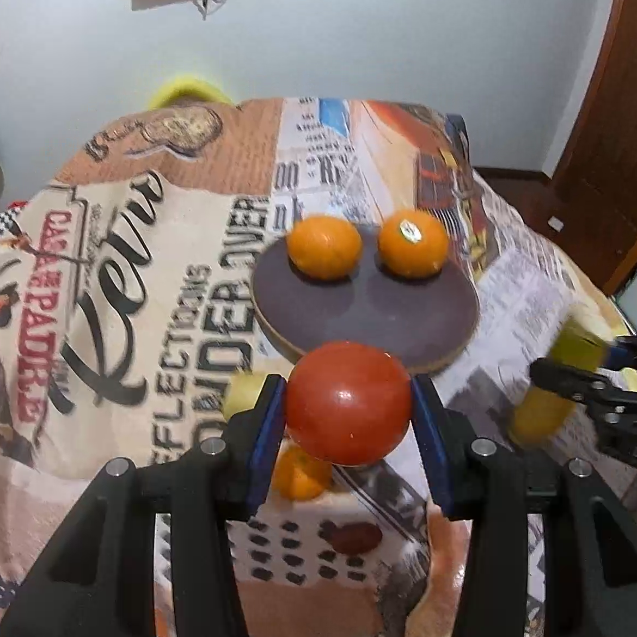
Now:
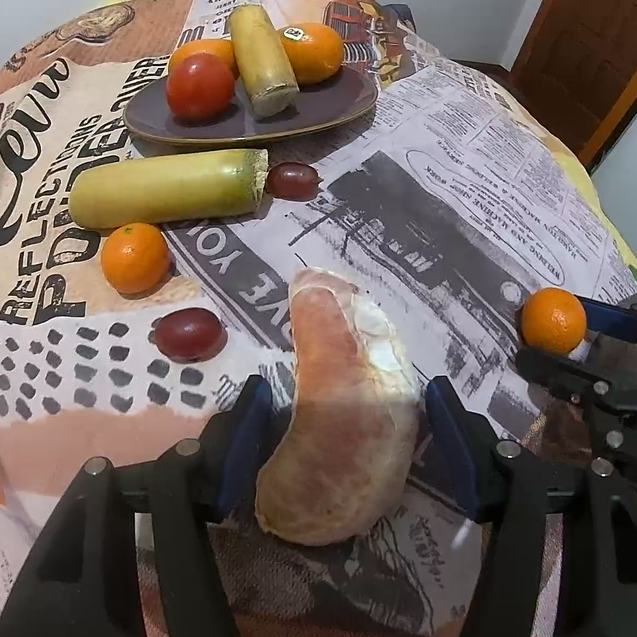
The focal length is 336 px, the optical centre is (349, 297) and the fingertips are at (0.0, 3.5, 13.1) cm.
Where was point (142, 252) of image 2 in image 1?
[312, 476]
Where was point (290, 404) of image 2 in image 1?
[425, 577]
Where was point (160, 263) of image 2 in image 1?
[324, 481]
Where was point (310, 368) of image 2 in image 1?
[442, 559]
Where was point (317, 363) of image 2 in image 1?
[448, 556]
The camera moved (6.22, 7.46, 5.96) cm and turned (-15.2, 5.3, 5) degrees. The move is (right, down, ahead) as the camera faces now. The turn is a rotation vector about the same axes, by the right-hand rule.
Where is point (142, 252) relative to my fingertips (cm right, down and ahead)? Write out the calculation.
Match in image 1: (312, 476)
Lens distortion: too large to triangulate
Estimated depth ≈ 12.3 cm
Right of the camera ≈ -8.9 cm
Down from the camera ≈ -1.9 cm
From the fingertips = (right, down, depth) - fingertips = (-8.9, -1.9, 12.3) - (0.0, 3.5, 13.1) = (-8.9, -5.4, -0.8) cm
Would closing now pinch that exact spot? no
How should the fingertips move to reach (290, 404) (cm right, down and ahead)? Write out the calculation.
Match in image 1: (425, 577)
Lens distortion: too large to triangulate
Estimated depth ≈ 11.8 cm
Right of the camera ≈ -2.2 cm
Down from the camera ≈ 3.9 cm
From the fingertips = (right, down, depth) - fingertips = (-2.2, 3.9, 11.8) - (0.0, 3.5, 13.1) = (-2.2, 0.4, -1.3) cm
Would closing now pinch that exact spot? maybe
